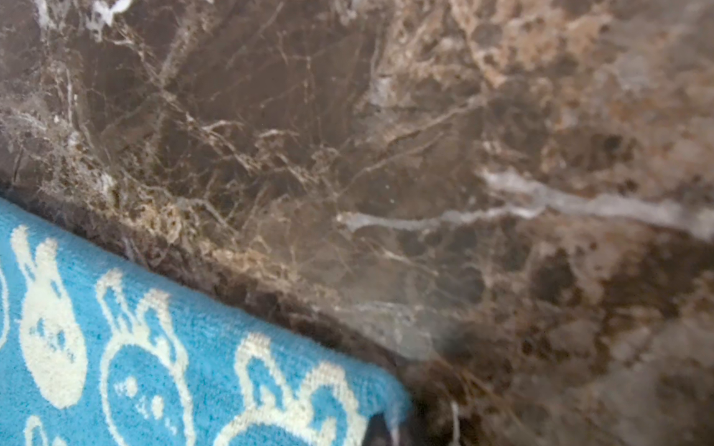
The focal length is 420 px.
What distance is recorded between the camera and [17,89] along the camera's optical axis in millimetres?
187

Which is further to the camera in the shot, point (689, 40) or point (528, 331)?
point (528, 331)

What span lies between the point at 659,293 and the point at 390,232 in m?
0.054

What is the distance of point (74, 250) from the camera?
0.164 metres

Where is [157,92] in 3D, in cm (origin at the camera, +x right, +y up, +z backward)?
(-6.3, 3.9, -13.8)

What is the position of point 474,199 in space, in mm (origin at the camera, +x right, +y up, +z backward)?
(25, 5, -86)

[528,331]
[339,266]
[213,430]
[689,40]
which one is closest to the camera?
[689,40]

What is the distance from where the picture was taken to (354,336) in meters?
0.106

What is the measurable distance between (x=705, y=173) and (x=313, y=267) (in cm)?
8.5

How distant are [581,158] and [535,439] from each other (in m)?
0.054

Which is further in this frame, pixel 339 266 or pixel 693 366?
pixel 339 266

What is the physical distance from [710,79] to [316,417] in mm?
105

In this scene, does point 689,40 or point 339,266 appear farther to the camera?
point 339,266

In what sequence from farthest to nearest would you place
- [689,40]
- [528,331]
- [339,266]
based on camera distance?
[339,266]
[528,331]
[689,40]

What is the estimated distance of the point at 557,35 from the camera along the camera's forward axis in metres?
0.073

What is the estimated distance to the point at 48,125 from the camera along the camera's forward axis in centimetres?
17.6

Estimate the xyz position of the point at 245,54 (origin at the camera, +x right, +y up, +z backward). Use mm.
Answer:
(-30, 43, -115)

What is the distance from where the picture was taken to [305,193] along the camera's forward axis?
11.0cm

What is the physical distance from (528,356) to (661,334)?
24 millimetres

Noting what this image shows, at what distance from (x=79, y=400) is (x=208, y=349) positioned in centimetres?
8.1

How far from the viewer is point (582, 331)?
3.04 inches

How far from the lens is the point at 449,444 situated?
9.5 cm

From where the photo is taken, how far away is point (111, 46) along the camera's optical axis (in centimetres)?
14.8
